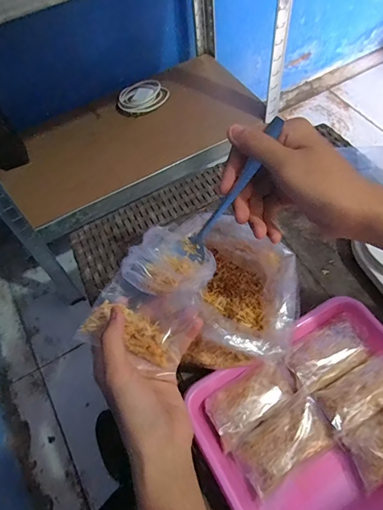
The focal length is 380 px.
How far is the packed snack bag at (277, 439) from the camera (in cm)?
36.4
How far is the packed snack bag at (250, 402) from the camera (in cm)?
37.9
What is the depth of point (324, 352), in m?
0.392
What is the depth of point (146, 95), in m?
0.855
